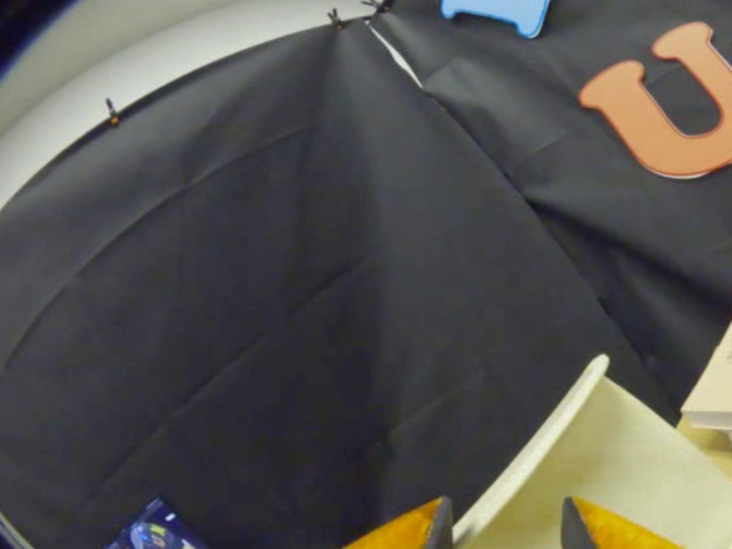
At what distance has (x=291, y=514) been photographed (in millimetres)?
714

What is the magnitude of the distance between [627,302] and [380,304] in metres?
0.58

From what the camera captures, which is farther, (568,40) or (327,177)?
(327,177)

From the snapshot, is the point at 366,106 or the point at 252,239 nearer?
the point at 252,239

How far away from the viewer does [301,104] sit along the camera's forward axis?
0.97 m

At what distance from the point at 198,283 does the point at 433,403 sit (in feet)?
1.93

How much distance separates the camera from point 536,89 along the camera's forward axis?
0.77 metres

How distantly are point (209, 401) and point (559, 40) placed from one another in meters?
1.14

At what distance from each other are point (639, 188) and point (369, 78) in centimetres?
78.0

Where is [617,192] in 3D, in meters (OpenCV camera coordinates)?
(0.502, -0.217, 0.698)

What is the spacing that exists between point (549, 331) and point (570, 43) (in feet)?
2.48

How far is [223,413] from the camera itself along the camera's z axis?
761mm

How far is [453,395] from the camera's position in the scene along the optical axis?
785 mm

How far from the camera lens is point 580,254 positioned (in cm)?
84.6

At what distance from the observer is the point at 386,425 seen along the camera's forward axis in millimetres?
776

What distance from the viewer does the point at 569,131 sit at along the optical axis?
29.43 inches

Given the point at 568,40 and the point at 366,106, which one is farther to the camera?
the point at 366,106

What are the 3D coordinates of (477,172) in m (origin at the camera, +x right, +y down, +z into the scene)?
(0.248, -0.283, 0.899)

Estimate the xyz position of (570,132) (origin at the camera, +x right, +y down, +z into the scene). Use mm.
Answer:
(413, -377, 747)

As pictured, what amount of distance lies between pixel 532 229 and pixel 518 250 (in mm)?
69

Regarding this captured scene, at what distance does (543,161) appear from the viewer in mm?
838
